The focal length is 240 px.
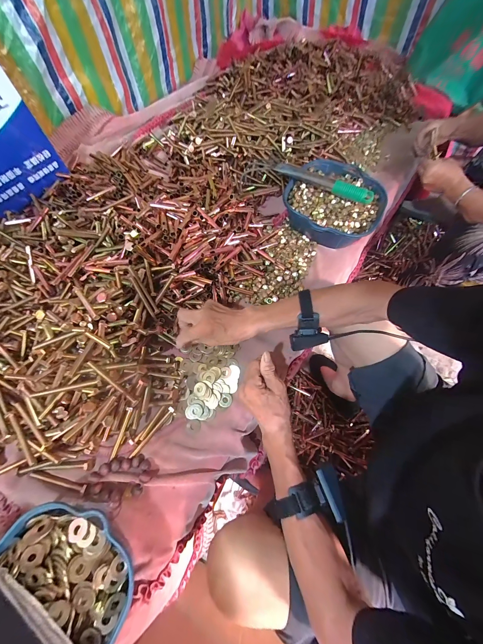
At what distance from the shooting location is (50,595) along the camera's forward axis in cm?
29.5

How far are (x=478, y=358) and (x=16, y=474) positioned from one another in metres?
0.710

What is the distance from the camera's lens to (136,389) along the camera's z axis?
0.429m

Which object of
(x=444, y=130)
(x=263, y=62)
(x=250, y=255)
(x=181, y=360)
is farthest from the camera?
(x=263, y=62)

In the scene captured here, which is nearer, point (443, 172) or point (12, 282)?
point (12, 282)

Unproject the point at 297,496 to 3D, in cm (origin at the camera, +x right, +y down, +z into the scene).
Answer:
(7.7, 24.1, 33.5)

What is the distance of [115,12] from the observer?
72.4cm

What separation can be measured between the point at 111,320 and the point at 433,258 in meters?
0.773

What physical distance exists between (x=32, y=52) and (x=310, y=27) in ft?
3.903

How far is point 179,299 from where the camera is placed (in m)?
0.513

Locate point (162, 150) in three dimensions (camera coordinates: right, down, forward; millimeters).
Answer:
(-263, -568, 805)

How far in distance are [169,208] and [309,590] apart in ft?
2.241

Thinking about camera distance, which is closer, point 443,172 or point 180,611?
point 180,611

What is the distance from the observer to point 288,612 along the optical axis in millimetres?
301

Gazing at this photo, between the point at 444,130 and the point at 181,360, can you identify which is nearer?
the point at 181,360

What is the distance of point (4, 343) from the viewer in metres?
0.464

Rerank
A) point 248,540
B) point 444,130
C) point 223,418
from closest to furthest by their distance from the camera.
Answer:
1. point 248,540
2. point 223,418
3. point 444,130

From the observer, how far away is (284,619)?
0.989ft

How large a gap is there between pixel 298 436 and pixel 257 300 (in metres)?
0.484

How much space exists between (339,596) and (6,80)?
3.490 feet

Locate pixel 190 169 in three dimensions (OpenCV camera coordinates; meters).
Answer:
(-0.151, -0.447, 0.713)

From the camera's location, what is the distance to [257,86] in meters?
0.929

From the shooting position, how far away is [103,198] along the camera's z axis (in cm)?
66.7
